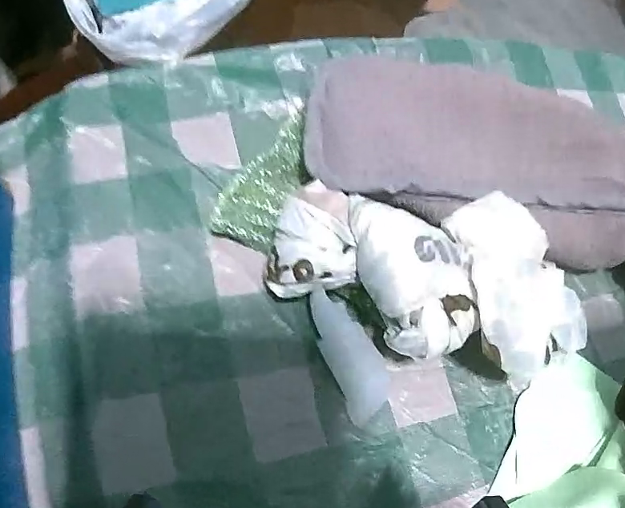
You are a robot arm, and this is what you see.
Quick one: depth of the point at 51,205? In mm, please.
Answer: around 204 millimeters
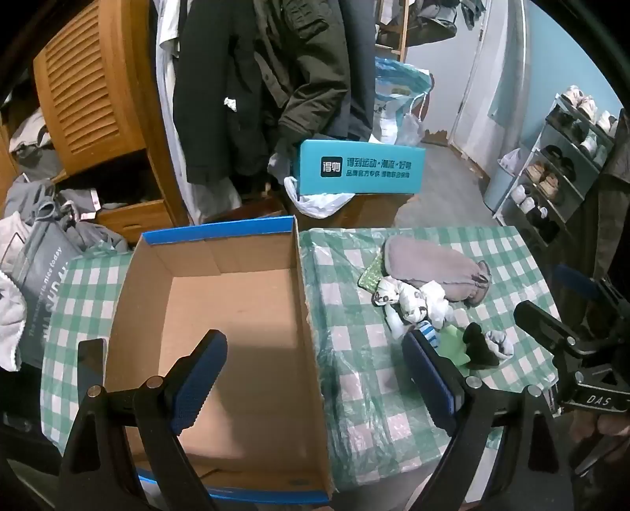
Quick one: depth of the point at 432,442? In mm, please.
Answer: around 229 millimeters
